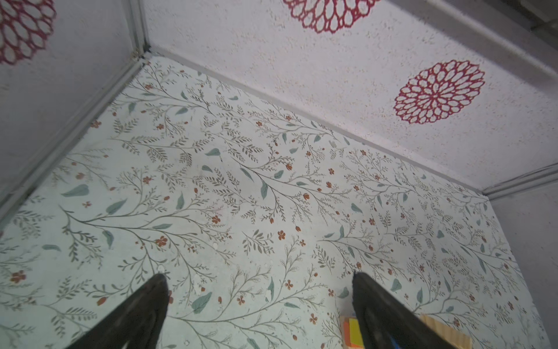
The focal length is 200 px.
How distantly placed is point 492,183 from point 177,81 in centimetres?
105.0

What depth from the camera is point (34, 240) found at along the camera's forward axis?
0.879 ft

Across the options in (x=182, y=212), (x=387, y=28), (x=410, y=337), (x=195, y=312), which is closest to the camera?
(x=410, y=337)

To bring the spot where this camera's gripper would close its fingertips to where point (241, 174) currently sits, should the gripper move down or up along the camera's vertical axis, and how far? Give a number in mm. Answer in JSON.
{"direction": "up", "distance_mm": 47}

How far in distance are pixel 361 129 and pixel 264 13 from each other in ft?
1.33

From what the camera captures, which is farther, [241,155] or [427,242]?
[427,242]

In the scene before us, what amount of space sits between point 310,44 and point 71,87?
50.7 centimetres

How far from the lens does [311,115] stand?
0.59m

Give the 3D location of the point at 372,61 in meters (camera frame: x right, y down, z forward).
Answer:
(0.257, -0.244, 0.458)

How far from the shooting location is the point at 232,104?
0.49 m

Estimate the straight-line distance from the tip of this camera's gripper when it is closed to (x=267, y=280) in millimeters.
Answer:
271

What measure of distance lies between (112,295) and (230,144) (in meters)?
0.31

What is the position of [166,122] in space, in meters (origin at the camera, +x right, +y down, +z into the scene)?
(-0.203, -0.100, 0.414)

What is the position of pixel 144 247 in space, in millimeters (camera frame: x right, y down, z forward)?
(-182, 108, 303)

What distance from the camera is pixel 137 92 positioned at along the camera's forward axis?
0.42 m

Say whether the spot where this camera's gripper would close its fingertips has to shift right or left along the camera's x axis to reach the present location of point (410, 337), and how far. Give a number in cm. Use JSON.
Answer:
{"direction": "right", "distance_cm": 4.6}

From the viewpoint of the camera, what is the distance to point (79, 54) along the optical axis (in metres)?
0.38

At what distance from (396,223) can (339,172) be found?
0.18 meters

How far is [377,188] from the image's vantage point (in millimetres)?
517

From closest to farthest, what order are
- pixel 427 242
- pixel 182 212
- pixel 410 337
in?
pixel 410 337 < pixel 182 212 < pixel 427 242

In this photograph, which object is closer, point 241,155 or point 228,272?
point 228,272

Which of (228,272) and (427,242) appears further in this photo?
(427,242)

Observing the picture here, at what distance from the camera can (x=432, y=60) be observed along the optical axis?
1.426ft

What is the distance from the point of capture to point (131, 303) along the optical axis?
0.243 feet

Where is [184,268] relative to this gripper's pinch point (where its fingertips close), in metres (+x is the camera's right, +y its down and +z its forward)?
(-0.122, 0.089, 0.213)

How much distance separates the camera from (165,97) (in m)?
0.44

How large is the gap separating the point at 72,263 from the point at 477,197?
40.67 inches
